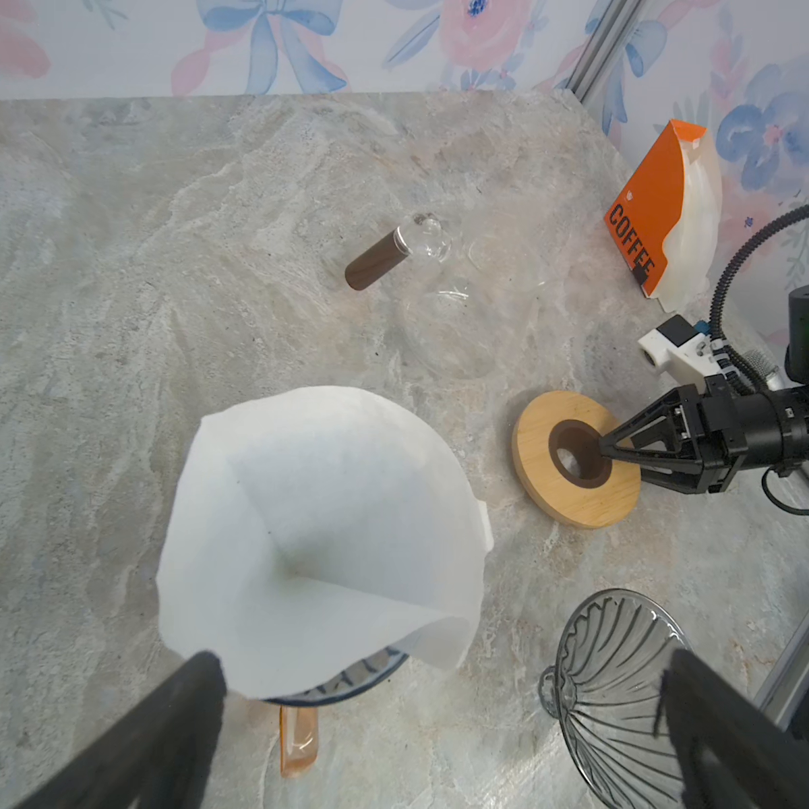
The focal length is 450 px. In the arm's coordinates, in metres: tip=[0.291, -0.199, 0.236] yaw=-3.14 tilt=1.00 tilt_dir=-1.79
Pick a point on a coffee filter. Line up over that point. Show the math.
Coffee filter: at (319, 532)
Going straight down, the gripper lands at: (367, 677)
Offset right in the image ~ -0.019 m
Offset up in the image ~ 0.055 m
Image right, in the arm's axes = (cos(yaw), sin(yaw)) = (cos(-3.14), sin(-3.14)) = (-1.000, -0.002)
Image up, in the arm's axes = (-sin(yaw), cos(yaw)) = (0.002, -1.000)
Move = offset right * image right + offset up * image up = -0.019 * (-1.000, -0.002) + 0.055 * (0.002, -1.000) = (0.019, -0.055) m
Target = tip + move = (0.291, -0.199) + (0.019, -0.055) = (0.310, -0.254) m
Distance to move = sqrt(0.019**2 + (-0.055)**2) = 0.058 m
Lined up before moving (within 0.02 m)? 0.058 >= 0.02, so no
